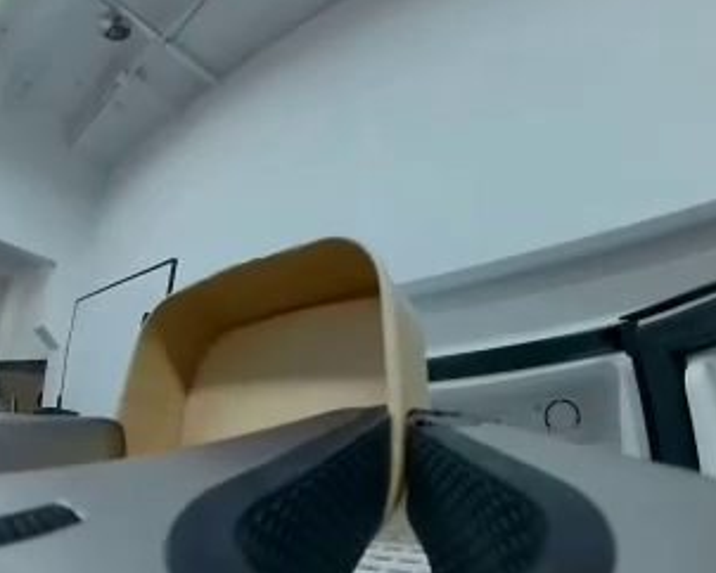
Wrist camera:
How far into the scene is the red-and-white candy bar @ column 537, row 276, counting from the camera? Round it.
This photo doesn't show any red-and-white candy bar.
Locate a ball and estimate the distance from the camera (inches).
This photo doesn't show any ball.
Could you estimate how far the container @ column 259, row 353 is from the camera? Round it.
7 inches
